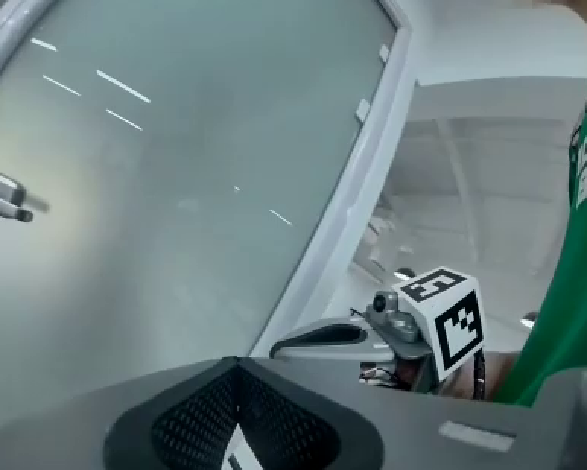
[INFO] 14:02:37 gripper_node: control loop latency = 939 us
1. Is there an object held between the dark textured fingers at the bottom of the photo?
No object is clearly held
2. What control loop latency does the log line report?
939 us
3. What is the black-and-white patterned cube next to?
A small grey camera-like part
4. How far into the scene is the hinges seen at (382, 53), counting from the camera (cm)? Answer in JSON.
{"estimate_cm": 75.6}
5. Is the surface at (99, 330) further away from the camera than the surface at (268, 37)? Answer in JSON.
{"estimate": false}
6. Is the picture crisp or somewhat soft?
Somewhat soft
